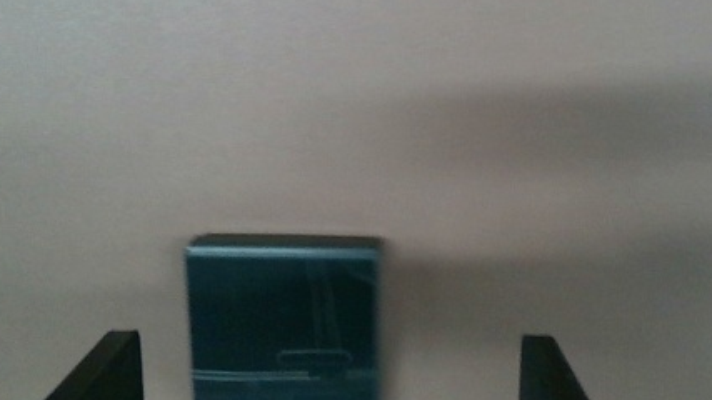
- Find the distance between the black phone and the camera. Give it in cm.
- 24.1 centimeters from the camera.
- Relative to my fingertips, how far to the side is the black phone? Give it in cm.
- Estimate: 2.4 centimeters to the left.
